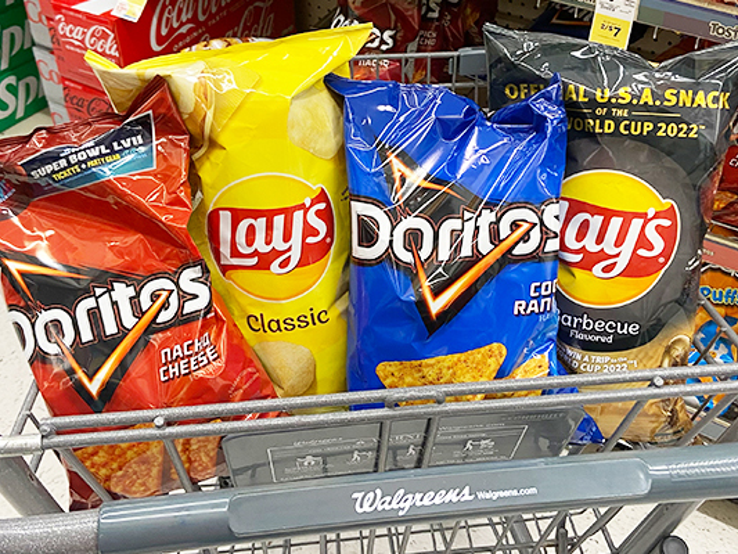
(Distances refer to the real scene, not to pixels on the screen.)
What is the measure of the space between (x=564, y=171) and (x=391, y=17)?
30.0 inches

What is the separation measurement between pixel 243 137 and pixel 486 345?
0.36 m

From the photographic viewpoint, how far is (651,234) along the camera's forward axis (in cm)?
82

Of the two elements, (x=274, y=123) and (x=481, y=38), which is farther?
(x=481, y=38)

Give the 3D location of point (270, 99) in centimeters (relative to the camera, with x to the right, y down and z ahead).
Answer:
(-11, -19, 77)

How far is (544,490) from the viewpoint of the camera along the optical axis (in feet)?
1.96

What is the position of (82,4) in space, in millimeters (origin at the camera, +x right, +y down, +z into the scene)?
(-664, -631, 1662)

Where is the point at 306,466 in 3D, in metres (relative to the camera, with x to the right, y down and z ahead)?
(-0.07, 0.20, 0.77)

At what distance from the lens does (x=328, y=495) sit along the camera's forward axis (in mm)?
597

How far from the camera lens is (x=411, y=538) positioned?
146 cm

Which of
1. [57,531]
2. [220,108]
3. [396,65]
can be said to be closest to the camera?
[57,531]

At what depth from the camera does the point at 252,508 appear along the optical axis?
23.3 inches

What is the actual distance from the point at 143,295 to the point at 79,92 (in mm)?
1379

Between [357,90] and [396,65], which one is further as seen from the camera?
[396,65]

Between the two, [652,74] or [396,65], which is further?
[396,65]

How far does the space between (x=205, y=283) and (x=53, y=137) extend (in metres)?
0.22

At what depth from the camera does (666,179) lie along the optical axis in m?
0.81

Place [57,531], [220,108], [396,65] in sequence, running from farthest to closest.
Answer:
[396,65], [220,108], [57,531]

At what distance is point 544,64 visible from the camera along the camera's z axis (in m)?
0.84

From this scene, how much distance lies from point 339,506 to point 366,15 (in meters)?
1.11

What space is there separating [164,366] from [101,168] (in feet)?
0.71

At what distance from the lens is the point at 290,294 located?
0.85 metres

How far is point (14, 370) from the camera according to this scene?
1797 millimetres
